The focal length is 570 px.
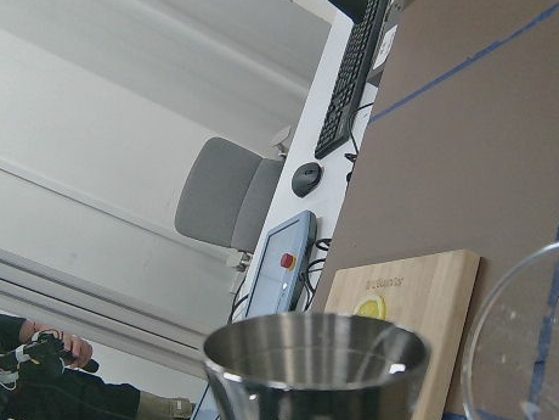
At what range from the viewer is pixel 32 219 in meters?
2.460

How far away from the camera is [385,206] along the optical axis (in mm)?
698

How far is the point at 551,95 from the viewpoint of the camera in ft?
1.656

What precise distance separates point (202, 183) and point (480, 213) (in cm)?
185.9

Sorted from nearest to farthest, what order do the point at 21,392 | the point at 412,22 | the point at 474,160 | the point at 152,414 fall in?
1. the point at 474,160
2. the point at 412,22
3. the point at 21,392
4. the point at 152,414

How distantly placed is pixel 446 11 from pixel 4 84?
7.525 feet

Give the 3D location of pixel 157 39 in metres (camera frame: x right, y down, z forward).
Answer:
(-0.578, -0.803, 2.709)

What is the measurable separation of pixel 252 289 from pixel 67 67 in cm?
186.1

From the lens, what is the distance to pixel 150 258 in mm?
2618

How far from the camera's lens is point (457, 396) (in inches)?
17.65

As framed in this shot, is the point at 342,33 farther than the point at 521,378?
Yes

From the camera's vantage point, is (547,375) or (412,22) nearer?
(547,375)

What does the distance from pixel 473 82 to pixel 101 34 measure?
2462mm

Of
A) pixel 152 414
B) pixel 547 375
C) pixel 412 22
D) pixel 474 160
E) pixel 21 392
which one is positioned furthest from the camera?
pixel 152 414

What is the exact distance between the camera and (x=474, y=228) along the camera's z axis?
52.1 centimetres

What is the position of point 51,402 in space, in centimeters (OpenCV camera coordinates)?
(-62.9, 53.0, 152.4)

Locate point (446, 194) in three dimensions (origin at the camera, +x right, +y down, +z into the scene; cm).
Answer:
(17.2, -1.6, 58.7)

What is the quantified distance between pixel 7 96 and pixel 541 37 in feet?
8.115

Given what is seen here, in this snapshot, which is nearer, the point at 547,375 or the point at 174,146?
the point at 547,375

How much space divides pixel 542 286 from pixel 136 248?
2.545 m

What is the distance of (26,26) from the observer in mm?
2614

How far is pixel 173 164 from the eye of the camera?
2745 mm

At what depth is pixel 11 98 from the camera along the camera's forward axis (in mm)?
2528
